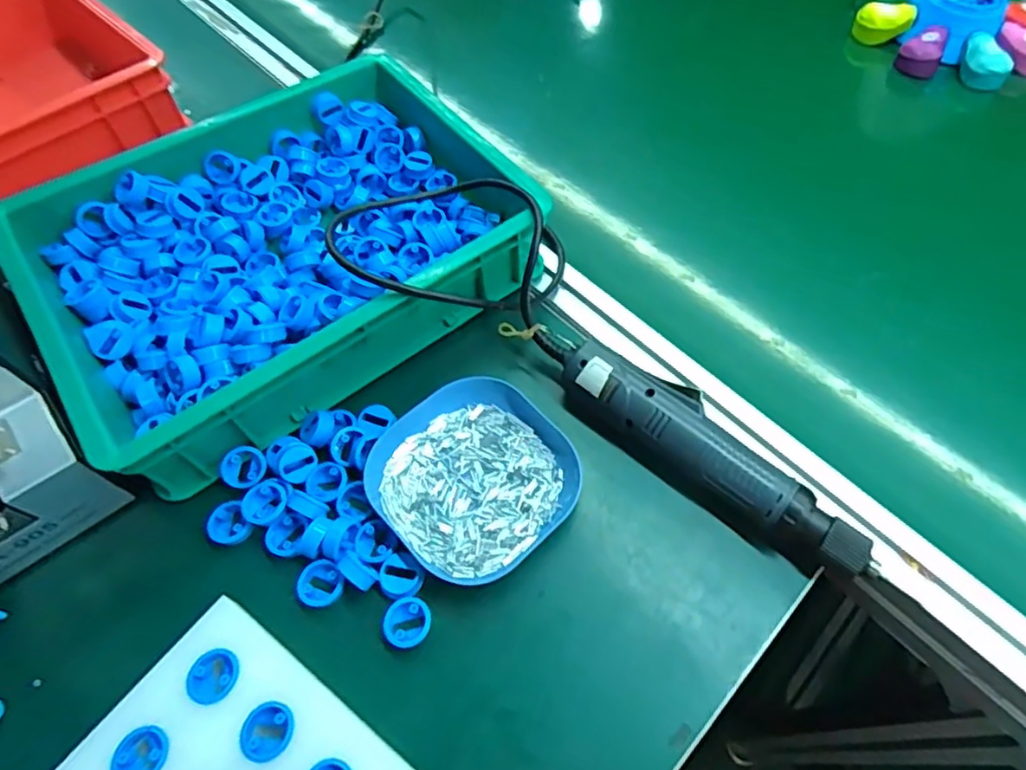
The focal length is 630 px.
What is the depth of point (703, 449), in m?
0.410
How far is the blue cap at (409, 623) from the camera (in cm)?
37.9
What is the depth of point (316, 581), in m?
0.381
